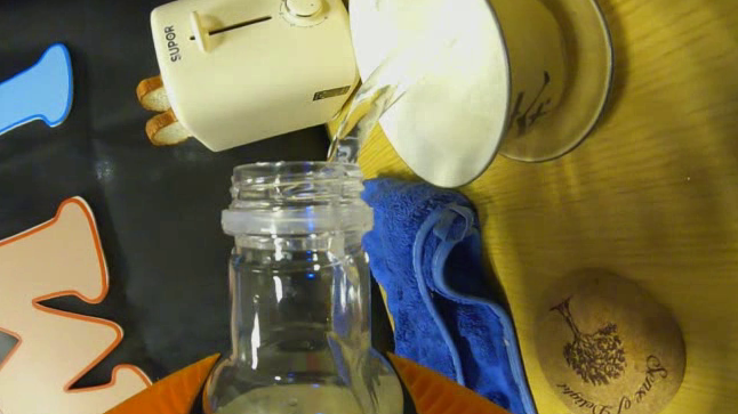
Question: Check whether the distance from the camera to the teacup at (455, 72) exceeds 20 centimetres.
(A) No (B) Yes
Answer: (A)

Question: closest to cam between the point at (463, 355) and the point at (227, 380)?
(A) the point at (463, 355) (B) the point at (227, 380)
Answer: (B)

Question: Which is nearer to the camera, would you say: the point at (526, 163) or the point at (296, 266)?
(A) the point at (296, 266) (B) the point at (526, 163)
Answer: (A)

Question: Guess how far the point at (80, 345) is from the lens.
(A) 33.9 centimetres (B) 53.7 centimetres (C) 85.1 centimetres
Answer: (A)

